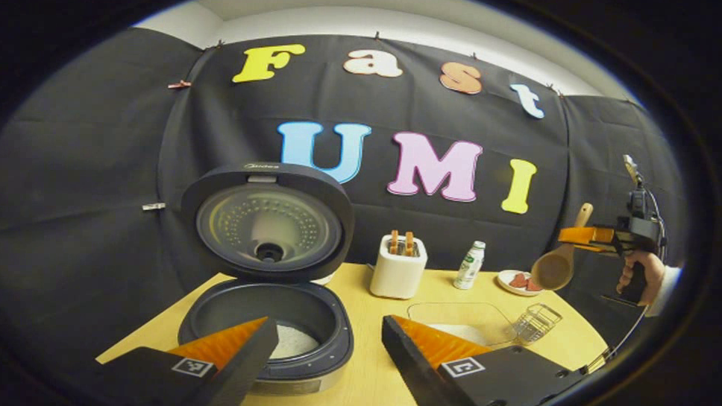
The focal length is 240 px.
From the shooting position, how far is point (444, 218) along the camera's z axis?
874 millimetres

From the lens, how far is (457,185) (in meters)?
0.86

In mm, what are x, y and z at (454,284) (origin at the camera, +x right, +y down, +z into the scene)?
(325, 298, 717)

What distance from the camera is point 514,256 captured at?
2.766 ft

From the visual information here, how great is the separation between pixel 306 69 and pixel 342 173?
1.639ft

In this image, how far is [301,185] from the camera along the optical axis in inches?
10.13

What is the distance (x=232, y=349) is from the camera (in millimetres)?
79

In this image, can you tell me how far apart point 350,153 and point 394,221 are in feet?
1.09

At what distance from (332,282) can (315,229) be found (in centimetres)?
41.1

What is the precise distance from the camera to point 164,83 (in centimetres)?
64.7

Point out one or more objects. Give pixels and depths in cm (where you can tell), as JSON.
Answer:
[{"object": "white toaster", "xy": [399, 267], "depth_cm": 59.3}, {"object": "clear container", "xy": [468, 320]}, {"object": "wooden spoon", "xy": [558, 262]}, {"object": "rice cooker", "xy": [333, 341], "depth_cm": 24.4}, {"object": "yellow table", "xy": [368, 395], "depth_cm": 24.8}, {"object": "small white bottle", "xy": [470, 264], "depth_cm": 68.7}]

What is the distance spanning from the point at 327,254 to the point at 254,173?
0.615 ft

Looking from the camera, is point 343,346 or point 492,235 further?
point 492,235

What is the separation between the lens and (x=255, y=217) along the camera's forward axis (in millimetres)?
308

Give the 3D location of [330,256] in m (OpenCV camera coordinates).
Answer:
(-0.046, 0.095, 0.359)

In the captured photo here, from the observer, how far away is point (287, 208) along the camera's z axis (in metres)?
0.30

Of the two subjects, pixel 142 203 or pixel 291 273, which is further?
pixel 142 203

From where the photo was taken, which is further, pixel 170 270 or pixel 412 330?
pixel 170 270
